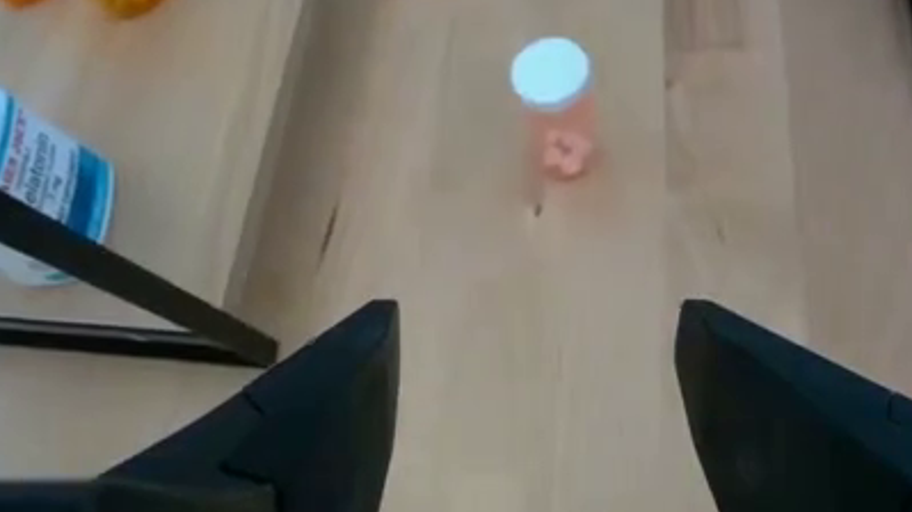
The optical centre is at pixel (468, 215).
What is the vector from the point where the gripper's fingertips close together to the small pink bottle? Camera axes: x forward, y right, z down. Unit: inches.
(5.4, 0.7, -2.5)

